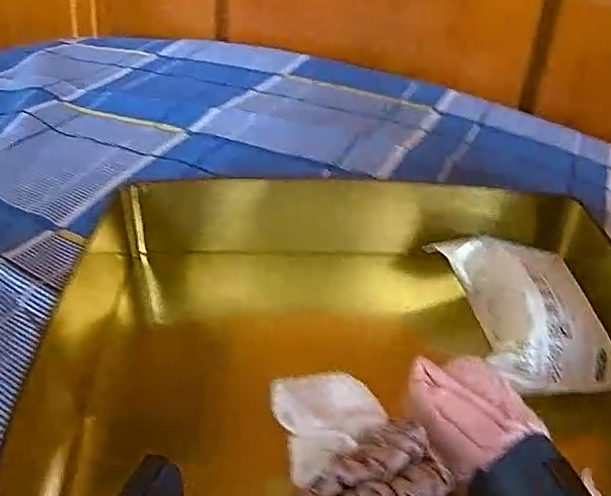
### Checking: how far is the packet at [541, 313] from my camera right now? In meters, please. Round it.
Close to 0.24 meters.

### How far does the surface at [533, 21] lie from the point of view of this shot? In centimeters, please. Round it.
The surface at [533, 21] sits about 50 centimeters away.

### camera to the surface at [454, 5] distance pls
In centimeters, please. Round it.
It's roughly 53 centimeters from the lens.

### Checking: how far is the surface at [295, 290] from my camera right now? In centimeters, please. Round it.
The depth is 31 centimeters.

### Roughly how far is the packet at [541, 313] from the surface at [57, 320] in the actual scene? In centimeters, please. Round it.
It's about 22 centimeters.

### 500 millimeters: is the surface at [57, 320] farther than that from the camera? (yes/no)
no

